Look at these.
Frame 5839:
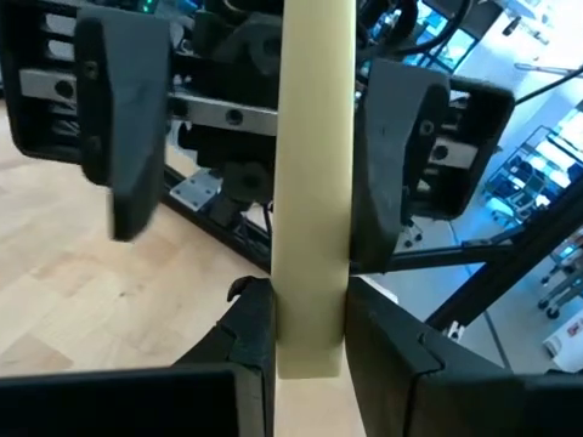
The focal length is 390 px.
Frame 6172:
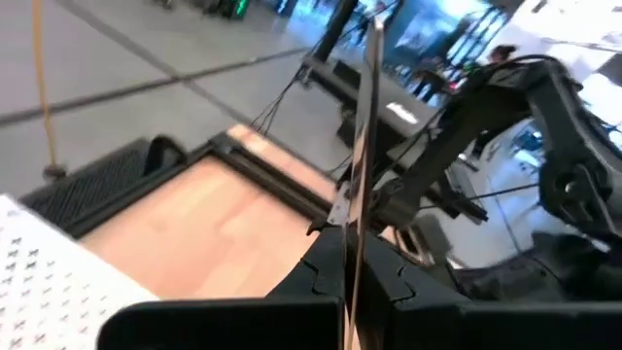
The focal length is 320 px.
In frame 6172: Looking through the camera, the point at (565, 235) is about 27.1cm away.
